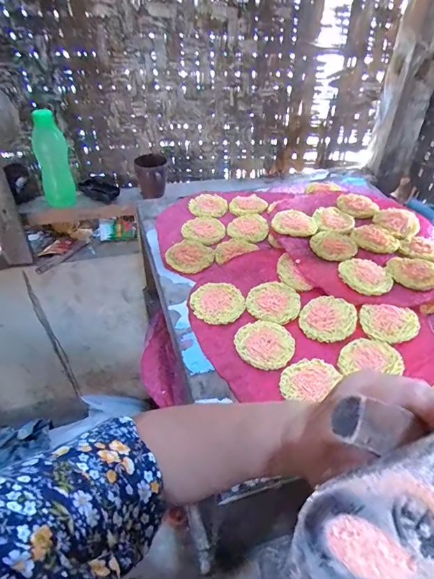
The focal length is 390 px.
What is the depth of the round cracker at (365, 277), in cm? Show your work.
Edge pixels: (340, 262), (390, 290)
True span ≈ 9.1 cm
Apparent span = √((390 - 340)² + (290 - 262)²) = 57 px
Distance from the camera = focal length × true span / apparent span = 390 × 9.1 / 57 = 62.3 cm
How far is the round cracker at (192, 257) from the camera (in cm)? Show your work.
Edge pixels: (164, 257), (214, 257)
True span ≈ 8.6 cm
Apparent span = 214 - 164 = 50 px
Distance from the camera = focal length × true span / apparent span = 390 × 8.6 / 50 = 67.1 cm
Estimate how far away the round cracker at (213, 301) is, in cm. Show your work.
Edge pixels: (188, 304), (245, 304)
True span ≈ 8.6 cm
Apparent span = 245 - 188 = 57 px
Distance from the camera = focal length × true span / apparent span = 390 × 8.6 / 57 = 58.8 cm
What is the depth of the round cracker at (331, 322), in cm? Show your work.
Edge pixels: (298, 319), (357, 319)
True span ≈ 8.6 cm
Apparent span = 357 - 298 = 59 px
Distance from the camera = focal length × true span / apparent span = 390 × 8.6 / 59 = 56.8 cm
